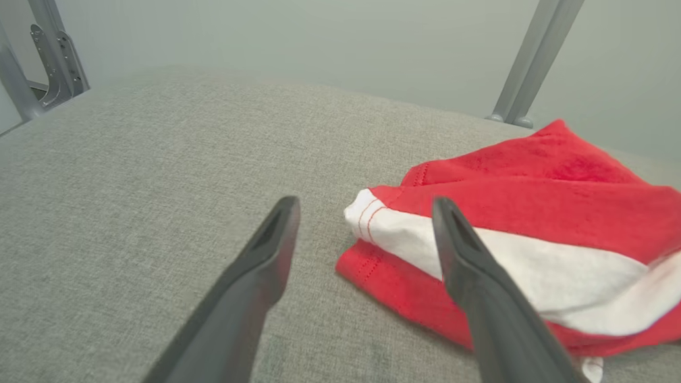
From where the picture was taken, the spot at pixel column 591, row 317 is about 0.135 meters away.
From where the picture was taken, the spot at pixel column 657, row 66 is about 0.539 meters away.
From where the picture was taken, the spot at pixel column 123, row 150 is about 0.253 meters away.
